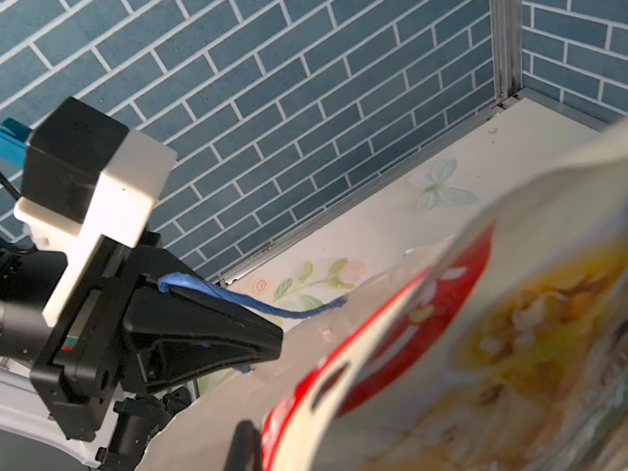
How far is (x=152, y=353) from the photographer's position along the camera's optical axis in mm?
191

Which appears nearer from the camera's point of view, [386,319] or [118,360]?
[386,319]

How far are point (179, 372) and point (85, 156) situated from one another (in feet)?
0.381

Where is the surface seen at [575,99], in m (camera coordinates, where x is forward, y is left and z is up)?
(0.700, -0.410, 0.207)

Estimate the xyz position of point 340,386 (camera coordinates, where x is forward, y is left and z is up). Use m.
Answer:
(0.075, -0.004, -0.025)

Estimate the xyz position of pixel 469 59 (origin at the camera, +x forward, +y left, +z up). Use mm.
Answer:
(742, -270, 293)

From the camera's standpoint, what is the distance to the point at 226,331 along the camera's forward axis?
0.624 ft

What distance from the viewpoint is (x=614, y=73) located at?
618 mm

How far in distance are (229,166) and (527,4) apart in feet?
1.746

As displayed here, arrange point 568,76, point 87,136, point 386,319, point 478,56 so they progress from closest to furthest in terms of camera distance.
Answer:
point 386,319
point 87,136
point 568,76
point 478,56

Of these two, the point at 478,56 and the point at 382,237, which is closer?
the point at 382,237

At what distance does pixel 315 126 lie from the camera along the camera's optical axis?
0.688m

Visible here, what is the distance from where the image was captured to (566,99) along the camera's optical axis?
716 mm

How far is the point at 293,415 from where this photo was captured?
78 millimetres

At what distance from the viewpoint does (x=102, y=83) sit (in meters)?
0.497

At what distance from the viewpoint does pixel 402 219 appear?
677 millimetres

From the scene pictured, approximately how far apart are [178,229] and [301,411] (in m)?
0.661

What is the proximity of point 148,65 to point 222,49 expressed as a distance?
10.7cm

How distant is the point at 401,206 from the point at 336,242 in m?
0.119

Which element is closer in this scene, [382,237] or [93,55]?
[93,55]

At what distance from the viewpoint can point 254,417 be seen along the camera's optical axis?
0.270 metres

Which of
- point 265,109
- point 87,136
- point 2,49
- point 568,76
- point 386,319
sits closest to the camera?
point 386,319

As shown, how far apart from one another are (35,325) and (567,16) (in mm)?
753
